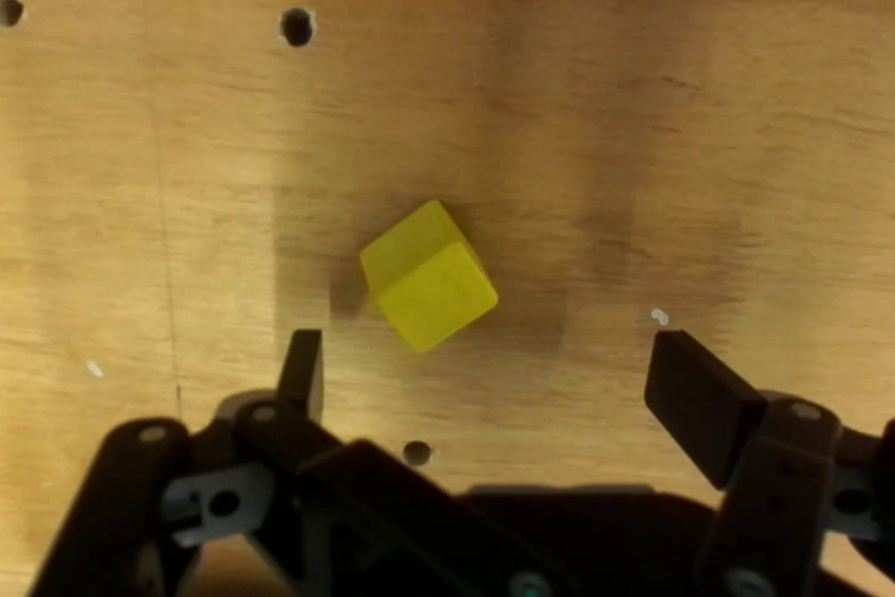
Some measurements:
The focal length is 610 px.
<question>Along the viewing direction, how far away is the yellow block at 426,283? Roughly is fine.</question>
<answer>Depth: 16 cm.</answer>
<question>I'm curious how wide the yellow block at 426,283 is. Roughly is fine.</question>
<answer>Roughly 3 cm.</answer>
